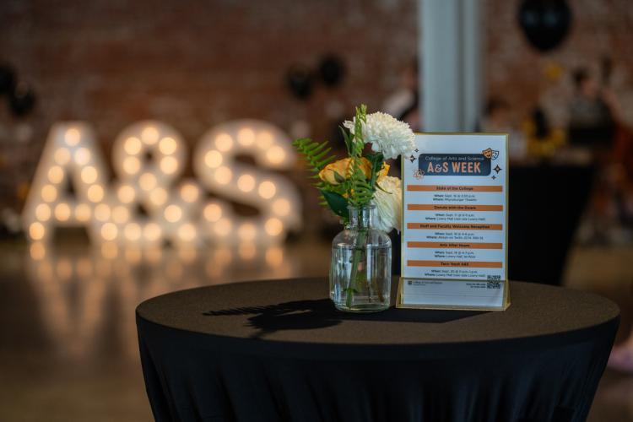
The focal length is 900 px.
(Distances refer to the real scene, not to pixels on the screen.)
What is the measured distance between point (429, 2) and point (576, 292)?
10.5 ft

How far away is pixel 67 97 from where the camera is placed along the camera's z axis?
11.8 m

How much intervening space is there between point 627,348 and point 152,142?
7.48 metres

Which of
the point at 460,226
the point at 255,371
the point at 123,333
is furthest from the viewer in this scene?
the point at 123,333

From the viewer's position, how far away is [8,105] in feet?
38.7

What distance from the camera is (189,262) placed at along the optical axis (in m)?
8.83

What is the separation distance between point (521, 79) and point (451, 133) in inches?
344

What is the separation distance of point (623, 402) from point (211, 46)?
8379mm

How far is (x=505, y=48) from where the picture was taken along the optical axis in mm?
10516

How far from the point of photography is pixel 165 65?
11453 millimetres

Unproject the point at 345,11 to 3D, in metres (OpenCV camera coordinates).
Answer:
(0.36, -2.45, 11.02)

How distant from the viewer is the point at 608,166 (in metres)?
9.95

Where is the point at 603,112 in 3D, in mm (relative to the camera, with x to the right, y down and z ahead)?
(3205, -1097, 10000)

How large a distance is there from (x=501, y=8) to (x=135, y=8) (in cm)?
460

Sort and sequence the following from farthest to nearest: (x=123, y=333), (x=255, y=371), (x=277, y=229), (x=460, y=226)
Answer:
(x=277, y=229) > (x=123, y=333) > (x=460, y=226) > (x=255, y=371)

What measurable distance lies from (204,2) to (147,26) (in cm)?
82

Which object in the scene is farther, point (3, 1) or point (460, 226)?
point (3, 1)

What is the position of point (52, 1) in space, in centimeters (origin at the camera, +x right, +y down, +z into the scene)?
(-344, -274, 1170)

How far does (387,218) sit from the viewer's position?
2.02 metres

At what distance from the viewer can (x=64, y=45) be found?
11734mm

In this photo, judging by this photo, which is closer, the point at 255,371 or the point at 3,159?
the point at 255,371

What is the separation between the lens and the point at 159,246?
10.4 meters

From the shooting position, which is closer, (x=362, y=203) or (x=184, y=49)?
(x=362, y=203)
